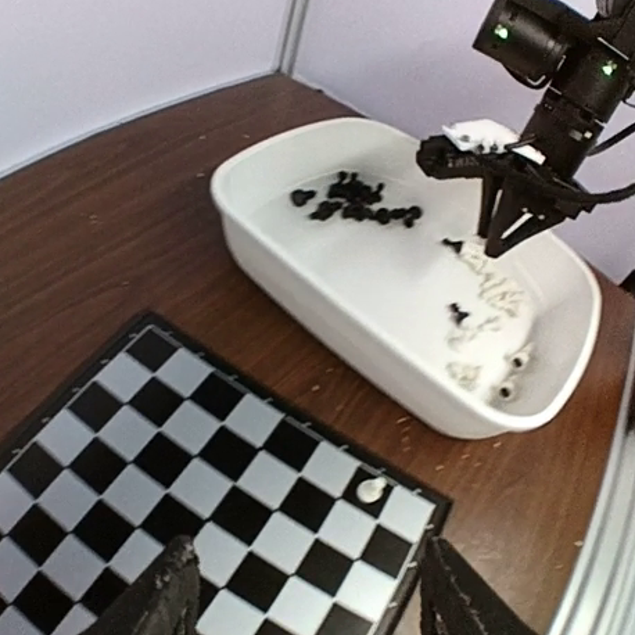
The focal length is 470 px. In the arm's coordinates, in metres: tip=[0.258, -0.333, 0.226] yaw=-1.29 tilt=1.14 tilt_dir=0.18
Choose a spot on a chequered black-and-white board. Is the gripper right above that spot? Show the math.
Chequered black-and-white board: at (160, 445)
Spot straight below the gripper: (239, 618)
Error right in the picture ≈ -0.062 m
Error up in the picture ≈ 0.109 m
Picture right, in the arm's axes = (cos(yaw), sin(yaw)) = (cos(-1.29), sin(-1.29)) = (0.277, -0.961)
Picture up, in the arm's axes = (-sin(yaw), cos(yaw)) = (0.961, 0.277)
Move = error right × picture right + error up × picture up = -0.062 × (0.277, -0.961) + 0.109 × (0.961, 0.277) = (0.088, 0.090) m
Goal = tip + move = (0.258, -0.333) + (0.088, 0.090) = (0.346, -0.243) m
Length of the move = √(0.088² + 0.090²) = 0.126 m
Lined up (within 0.02 m)? 0.126 ≥ 0.02, so no
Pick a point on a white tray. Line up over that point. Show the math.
White tray: at (372, 286)
Spot straight below the gripper: (239, 618)
Error right in the picture ≈ 0.103 m
Error up in the picture ≈ 0.301 m
Picture right, in the arm's axes = (cos(yaw), sin(yaw)) = (cos(-1.29), sin(-1.29)) = (0.277, -0.961)
Picture up, in the arm's axes = (-sin(yaw), cos(yaw)) = (0.961, 0.277)
Move = error right × picture right + error up × picture up = 0.103 × (0.277, -0.961) + 0.301 × (0.961, 0.277) = (0.318, -0.016) m
Goal = tip + move = (0.258, -0.333) + (0.318, -0.016) = (0.576, -0.349) m
Length of the move = √(0.318² + (-0.016)²) = 0.318 m
Lined up before moving (within 0.02 m)? 0.318 ≥ 0.02, so no
